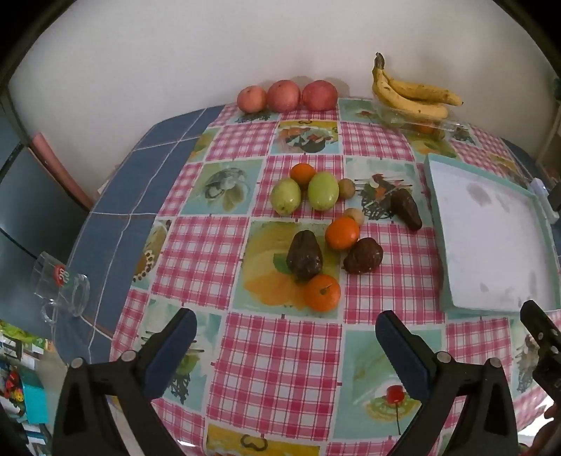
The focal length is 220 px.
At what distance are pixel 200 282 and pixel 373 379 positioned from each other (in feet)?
0.74

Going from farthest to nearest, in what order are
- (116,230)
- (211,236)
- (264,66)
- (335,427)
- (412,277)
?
(264,66) → (116,230) → (211,236) → (412,277) → (335,427)

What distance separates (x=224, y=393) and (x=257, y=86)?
56.8cm

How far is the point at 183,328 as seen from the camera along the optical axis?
8.6 centimetres

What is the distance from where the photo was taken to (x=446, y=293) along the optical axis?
7.01 inches

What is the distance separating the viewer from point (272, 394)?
17.6 cm

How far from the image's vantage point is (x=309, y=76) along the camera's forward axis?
1.335 feet

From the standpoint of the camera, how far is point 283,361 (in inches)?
7.64

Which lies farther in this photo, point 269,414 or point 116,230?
point 116,230

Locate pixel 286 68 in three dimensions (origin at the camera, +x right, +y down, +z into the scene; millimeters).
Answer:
(6, -436, 397)

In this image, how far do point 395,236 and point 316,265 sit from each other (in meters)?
0.12

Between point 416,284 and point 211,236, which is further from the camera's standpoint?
point 211,236

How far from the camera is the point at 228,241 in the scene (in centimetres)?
27.4

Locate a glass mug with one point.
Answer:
(61, 287)

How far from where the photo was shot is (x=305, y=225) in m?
0.27

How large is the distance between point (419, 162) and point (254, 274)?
12.44 inches

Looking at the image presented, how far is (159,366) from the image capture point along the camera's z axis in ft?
0.21

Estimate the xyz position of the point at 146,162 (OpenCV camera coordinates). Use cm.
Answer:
(-33.8, -20.6, 42.3)
